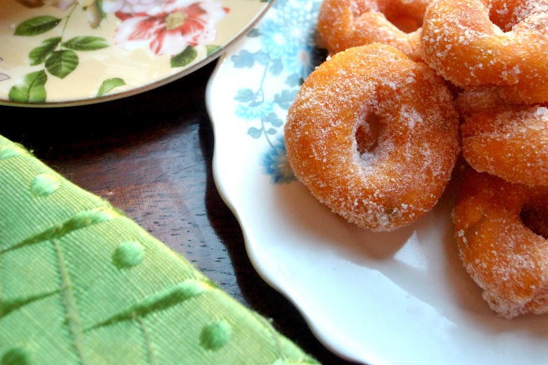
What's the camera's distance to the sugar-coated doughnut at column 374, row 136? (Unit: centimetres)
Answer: 37.8 centimetres.
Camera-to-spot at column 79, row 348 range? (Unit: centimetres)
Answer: 29.3 centimetres.
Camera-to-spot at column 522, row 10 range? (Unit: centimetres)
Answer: 37.8 centimetres.
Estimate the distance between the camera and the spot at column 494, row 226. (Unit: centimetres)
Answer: 35.3 centimetres.
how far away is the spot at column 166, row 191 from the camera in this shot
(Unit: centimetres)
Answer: 36.7 centimetres.
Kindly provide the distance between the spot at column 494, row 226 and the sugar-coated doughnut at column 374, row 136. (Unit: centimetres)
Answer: 5.1 centimetres.
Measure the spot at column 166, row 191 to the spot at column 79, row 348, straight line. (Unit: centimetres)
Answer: 8.1 centimetres.
